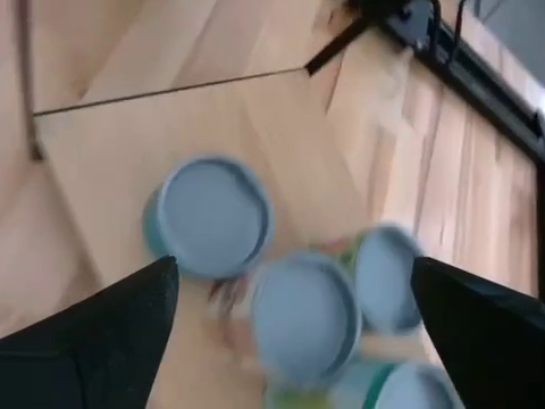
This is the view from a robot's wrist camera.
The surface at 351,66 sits 39.0 centimeters from the camera.
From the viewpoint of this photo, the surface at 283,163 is 25.6 centimeters away.
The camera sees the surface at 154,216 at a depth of 18.2 centimeters.
